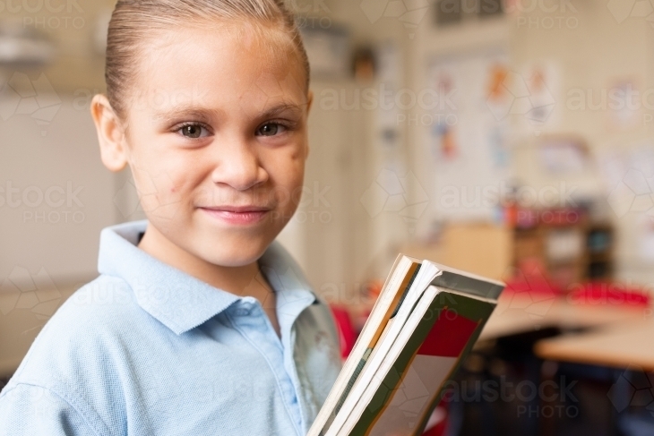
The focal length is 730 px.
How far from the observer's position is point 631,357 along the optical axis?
226 cm

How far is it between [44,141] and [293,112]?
4066 millimetres

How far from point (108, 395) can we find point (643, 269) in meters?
4.78

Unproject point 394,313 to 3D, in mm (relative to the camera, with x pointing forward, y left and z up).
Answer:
(627, -58, -83)

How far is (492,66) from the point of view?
571cm

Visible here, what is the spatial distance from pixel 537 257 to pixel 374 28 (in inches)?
114

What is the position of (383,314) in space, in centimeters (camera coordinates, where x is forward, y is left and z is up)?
(62, -5, -8)

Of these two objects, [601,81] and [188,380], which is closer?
[188,380]

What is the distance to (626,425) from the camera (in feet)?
7.98

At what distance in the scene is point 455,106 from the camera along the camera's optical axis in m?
5.98

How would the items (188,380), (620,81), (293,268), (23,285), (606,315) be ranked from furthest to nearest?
1. (620,81)
2. (606,315)
3. (23,285)
4. (293,268)
5. (188,380)

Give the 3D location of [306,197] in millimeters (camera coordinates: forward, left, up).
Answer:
(1391, 38, 39)

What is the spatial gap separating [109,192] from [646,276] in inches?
138

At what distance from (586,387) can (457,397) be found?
0.82 metres

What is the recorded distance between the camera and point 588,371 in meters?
2.93

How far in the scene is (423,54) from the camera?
6.19 m

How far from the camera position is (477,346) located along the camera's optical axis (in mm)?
3305

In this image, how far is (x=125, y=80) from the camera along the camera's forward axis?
0.68 meters

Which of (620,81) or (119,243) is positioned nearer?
(119,243)

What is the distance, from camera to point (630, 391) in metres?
3.09

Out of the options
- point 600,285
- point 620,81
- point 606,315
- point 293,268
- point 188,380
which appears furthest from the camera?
point 620,81

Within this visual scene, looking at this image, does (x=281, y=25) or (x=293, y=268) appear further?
(x=293, y=268)

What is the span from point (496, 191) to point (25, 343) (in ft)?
17.1
